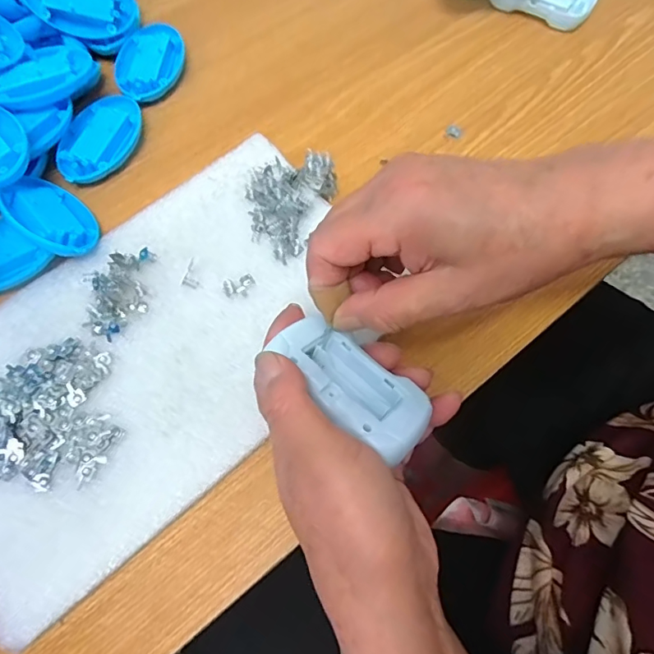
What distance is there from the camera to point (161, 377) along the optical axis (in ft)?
0.985

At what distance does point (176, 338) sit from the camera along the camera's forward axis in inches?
12.27

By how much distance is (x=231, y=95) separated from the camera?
16.21 inches

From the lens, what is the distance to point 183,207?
35.4 centimetres

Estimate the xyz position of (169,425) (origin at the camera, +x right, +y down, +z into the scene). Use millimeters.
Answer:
(-94, 58, 289)

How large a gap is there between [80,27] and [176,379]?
1.063 feet

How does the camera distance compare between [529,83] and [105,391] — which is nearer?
[105,391]

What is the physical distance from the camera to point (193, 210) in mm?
353

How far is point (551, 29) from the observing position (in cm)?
43.0

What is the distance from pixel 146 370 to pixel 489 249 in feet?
0.708

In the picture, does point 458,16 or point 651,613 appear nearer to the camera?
point 651,613

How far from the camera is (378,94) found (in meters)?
0.407

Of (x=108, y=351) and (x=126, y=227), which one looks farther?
(x=126, y=227)

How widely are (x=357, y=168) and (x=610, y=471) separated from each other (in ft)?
0.909

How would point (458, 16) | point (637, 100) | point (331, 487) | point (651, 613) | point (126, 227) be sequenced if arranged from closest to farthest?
point (331, 487), point (651, 613), point (126, 227), point (637, 100), point (458, 16)

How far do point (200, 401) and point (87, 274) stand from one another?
0.121 m

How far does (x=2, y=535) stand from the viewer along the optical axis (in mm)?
267

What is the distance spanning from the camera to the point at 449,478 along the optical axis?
0.758 m

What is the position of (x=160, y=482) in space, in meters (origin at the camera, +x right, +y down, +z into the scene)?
(-0.094, 0.088, 0.275)

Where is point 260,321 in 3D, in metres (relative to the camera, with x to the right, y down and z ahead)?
(-0.043, -0.003, 0.311)

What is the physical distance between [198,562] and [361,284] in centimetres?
17.5

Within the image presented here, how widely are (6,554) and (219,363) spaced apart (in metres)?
0.153

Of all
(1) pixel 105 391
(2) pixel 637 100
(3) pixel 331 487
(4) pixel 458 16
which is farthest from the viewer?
(4) pixel 458 16
